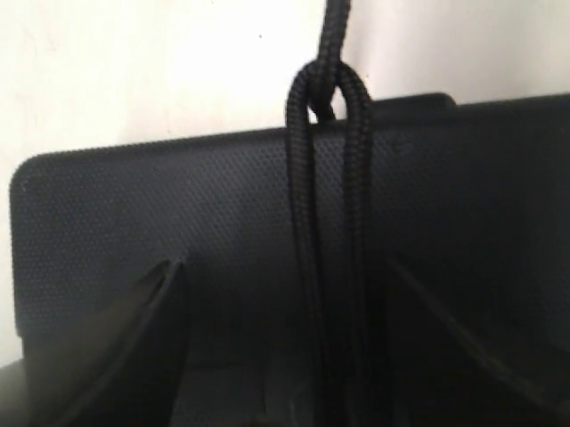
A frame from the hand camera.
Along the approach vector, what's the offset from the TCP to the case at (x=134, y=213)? 2.1 cm
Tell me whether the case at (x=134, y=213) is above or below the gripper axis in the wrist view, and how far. 2.0 cm up
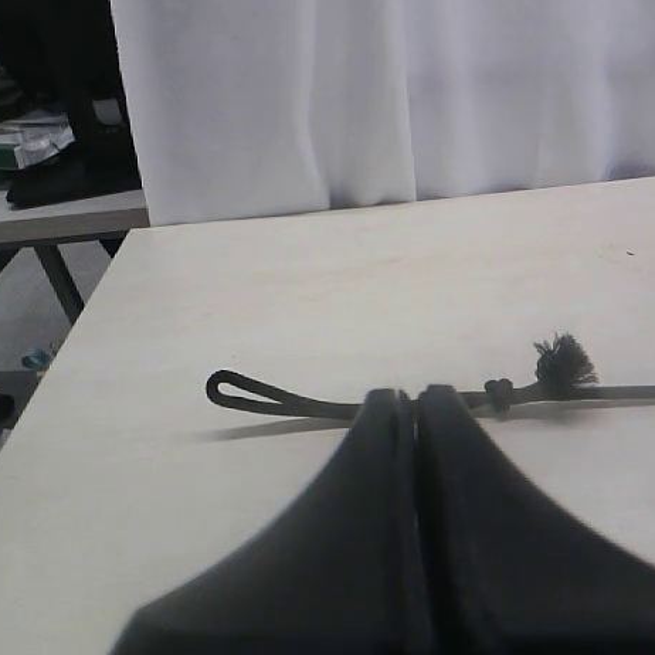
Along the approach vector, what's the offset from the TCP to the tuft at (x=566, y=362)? 29.3 cm
